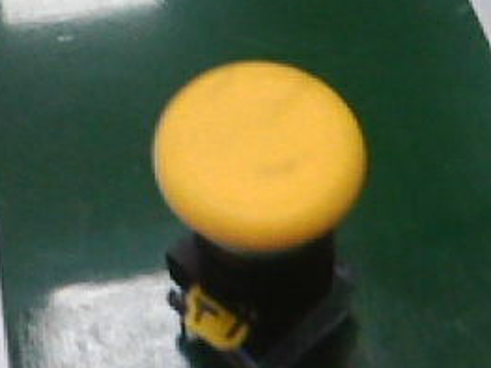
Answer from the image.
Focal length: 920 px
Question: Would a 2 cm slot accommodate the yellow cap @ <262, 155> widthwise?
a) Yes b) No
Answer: b) No

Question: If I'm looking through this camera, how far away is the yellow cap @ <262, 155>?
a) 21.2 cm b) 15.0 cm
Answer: b) 15.0 cm

